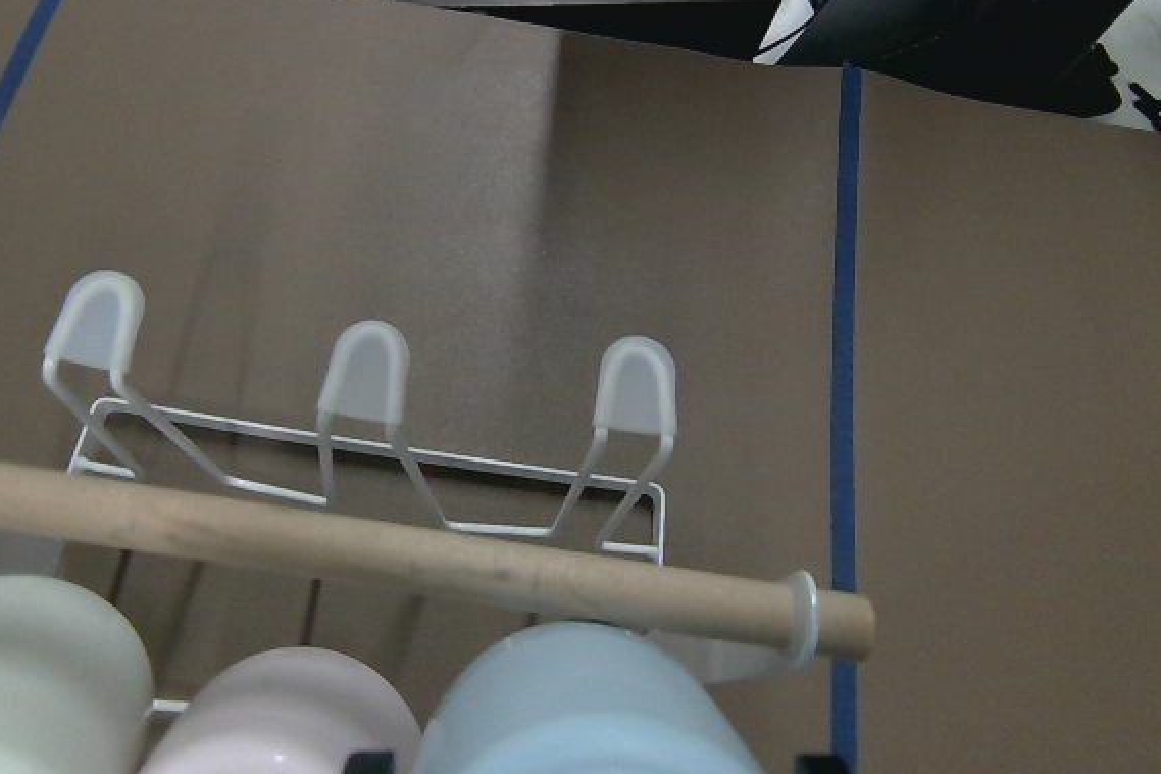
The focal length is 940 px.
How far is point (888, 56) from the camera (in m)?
0.577
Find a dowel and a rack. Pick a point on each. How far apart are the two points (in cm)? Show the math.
Dowel: pixel (368, 550), depth ~ 20.0 cm
Rack: pixel (364, 374), depth ~ 23.4 cm
Offset across the image ~ 3.5 cm
Depth offset = 23.4 - 20.0 = 3.4 cm
Total distance = sqrt(offset across the image**2 + depth offset**2) = sqrt(3.5**2 + 3.4**2) = 4.9 cm
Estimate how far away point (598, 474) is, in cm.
38.6
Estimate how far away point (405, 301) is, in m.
0.413
